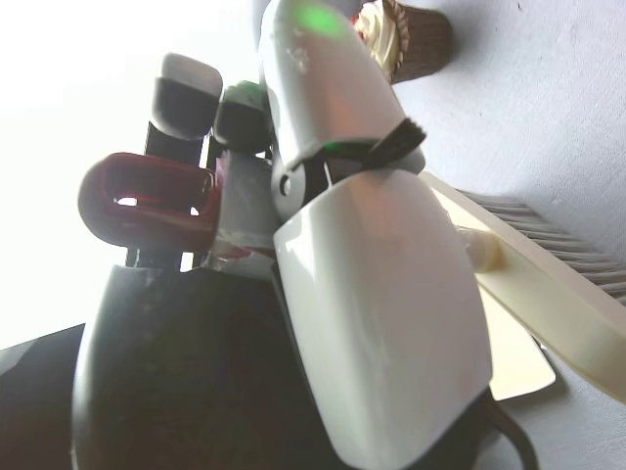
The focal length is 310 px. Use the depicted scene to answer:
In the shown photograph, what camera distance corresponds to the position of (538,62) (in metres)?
0.160

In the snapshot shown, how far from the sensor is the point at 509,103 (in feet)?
0.595

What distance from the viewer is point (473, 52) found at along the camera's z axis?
19.4cm

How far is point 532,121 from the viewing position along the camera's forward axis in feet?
0.562

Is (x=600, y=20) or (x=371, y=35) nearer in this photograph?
(x=600, y=20)

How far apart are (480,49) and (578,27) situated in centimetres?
5.9

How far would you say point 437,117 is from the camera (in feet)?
0.779

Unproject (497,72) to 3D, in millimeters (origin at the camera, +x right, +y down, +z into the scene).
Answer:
(112, -109, 183)

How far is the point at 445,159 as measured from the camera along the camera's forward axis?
24.1 centimetres

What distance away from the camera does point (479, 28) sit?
0.186 meters

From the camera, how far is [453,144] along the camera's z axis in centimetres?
23.0

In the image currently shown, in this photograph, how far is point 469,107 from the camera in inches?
8.19

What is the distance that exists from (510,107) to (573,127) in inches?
1.58

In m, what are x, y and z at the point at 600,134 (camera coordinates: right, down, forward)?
(0.139, -0.057, 0.143)

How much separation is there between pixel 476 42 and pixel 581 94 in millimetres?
77

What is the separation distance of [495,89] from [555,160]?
0.058m

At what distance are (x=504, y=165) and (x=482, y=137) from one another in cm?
2.5

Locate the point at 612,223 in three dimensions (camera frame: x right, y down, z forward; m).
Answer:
(0.149, -0.014, 0.147)

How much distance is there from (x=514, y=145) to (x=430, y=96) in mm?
84
